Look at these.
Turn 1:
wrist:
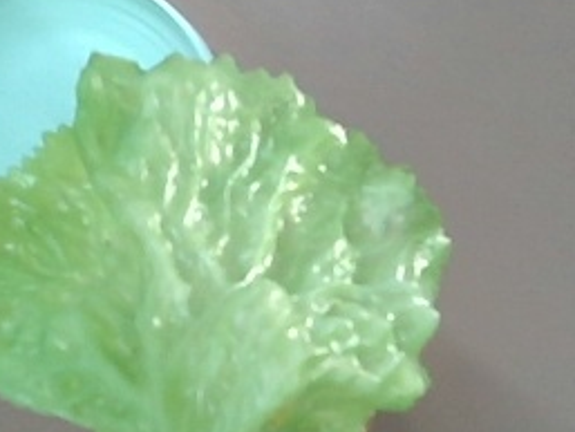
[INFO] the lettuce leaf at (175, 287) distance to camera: 15.1 cm
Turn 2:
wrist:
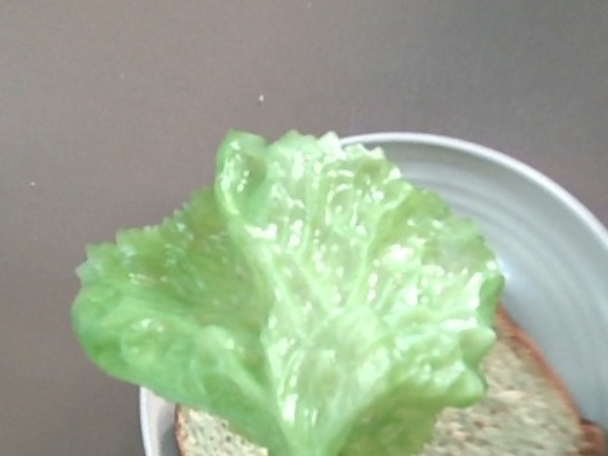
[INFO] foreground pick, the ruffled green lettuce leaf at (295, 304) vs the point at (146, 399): the ruffled green lettuce leaf at (295, 304)
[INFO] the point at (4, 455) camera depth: 32.3 cm
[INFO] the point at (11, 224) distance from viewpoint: 33.5 cm
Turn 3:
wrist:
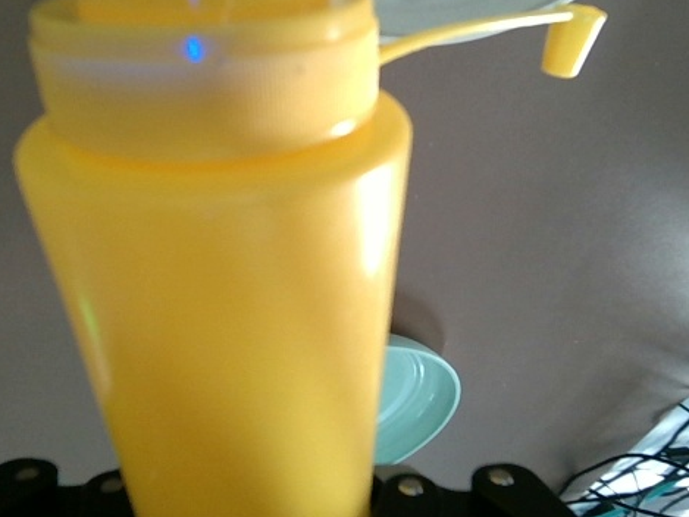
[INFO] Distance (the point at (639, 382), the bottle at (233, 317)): 57.9 cm
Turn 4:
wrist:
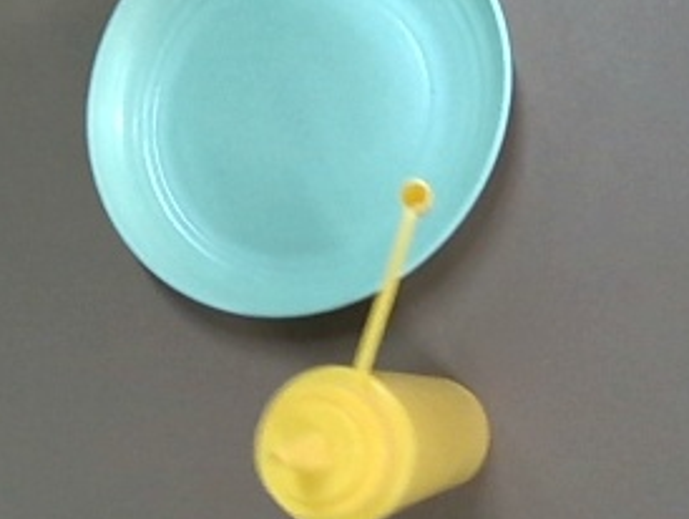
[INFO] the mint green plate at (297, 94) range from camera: 45.0 cm
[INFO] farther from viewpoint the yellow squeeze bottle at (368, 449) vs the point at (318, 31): the point at (318, 31)
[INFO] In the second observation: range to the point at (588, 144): 25.1 cm
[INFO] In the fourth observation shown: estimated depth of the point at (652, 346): 39.1 cm
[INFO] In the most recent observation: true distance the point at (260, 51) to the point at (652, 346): 22.2 cm
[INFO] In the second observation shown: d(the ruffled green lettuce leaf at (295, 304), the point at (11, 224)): 22.8 cm
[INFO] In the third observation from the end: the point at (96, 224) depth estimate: 31.9 cm
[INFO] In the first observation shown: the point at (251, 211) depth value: 15.9 cm
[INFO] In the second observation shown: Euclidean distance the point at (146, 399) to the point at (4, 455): 9.8 cm
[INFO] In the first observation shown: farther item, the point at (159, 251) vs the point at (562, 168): the point at (562, 168)
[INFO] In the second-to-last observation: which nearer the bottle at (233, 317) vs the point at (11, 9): the bottle at (233, 317)
